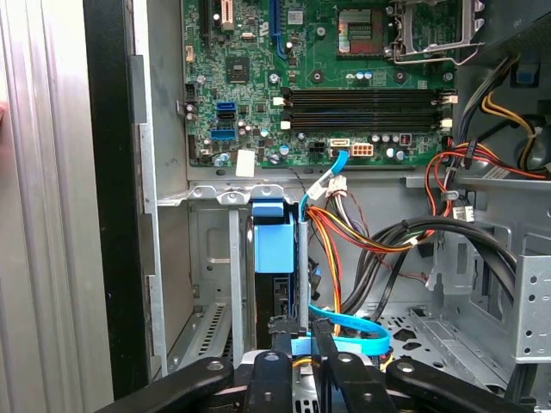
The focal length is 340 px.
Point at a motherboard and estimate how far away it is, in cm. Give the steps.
Location: (294, 82)
Edge pixels: (186, 83), (453, 83)
Size in pixels = 453 - 186 = 267 px
Actual size ≈ 24.2 cm
Depth = focal length · actual size / size in pixels = 340 · 24.2 / 267 = 30.8 cm
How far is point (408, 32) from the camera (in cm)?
29.6
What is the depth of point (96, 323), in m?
0.356
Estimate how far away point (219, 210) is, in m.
0.338
